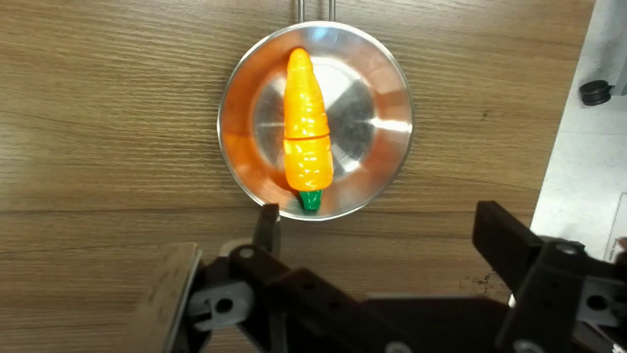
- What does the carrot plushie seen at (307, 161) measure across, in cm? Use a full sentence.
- Edge to edge, the carrot plushie seen at (307, 161) spans 3.0 cm.
